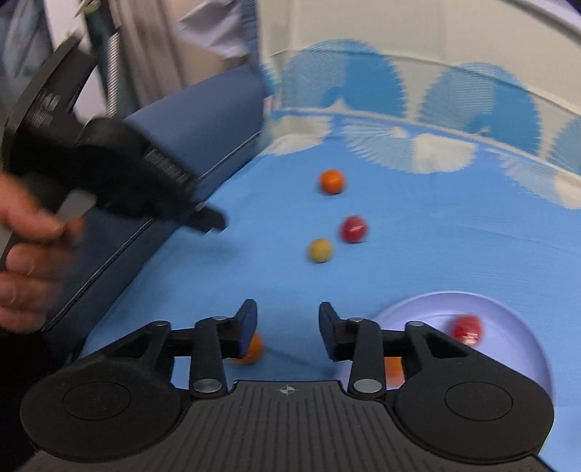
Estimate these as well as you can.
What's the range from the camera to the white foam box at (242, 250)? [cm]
Not in the image.
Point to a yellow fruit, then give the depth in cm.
(320, 249), 29.6 centimeters
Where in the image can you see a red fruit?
(353, 229)
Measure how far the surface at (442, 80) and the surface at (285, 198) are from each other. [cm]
38.4
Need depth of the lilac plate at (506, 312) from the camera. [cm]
18.4
